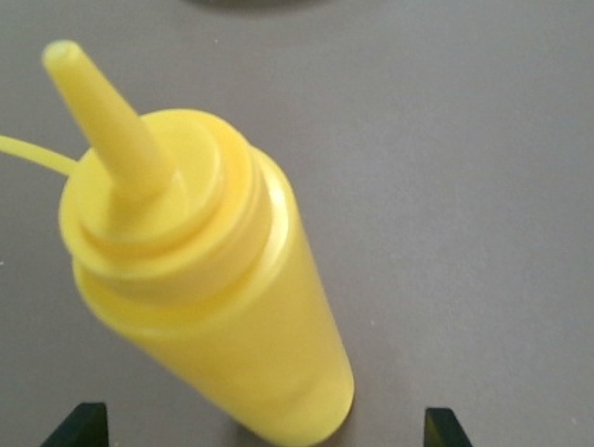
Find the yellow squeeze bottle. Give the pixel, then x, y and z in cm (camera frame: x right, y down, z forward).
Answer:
(206, 291), at (-1.6, 1.2, 9.4)

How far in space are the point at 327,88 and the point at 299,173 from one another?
0.200ft

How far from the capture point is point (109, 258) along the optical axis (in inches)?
3.65

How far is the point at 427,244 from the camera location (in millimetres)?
247

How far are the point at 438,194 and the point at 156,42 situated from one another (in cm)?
22.3

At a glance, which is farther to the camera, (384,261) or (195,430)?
(384,261)

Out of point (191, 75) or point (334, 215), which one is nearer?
point (334, 215)

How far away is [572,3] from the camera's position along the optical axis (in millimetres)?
308

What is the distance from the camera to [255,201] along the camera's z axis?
0.100 metres

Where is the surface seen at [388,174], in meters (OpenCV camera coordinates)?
(0.046, -0.025, 0.271)

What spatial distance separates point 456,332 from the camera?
0.733ft

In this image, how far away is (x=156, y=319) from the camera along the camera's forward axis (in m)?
0.098

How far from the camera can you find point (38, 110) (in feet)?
1.155

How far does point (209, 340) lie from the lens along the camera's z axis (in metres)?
0.101

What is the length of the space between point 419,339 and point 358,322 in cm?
2.7

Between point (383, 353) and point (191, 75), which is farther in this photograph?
point (191, 75)

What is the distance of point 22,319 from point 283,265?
0.218m

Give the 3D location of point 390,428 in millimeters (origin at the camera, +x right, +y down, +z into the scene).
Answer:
(36, 80, 209)
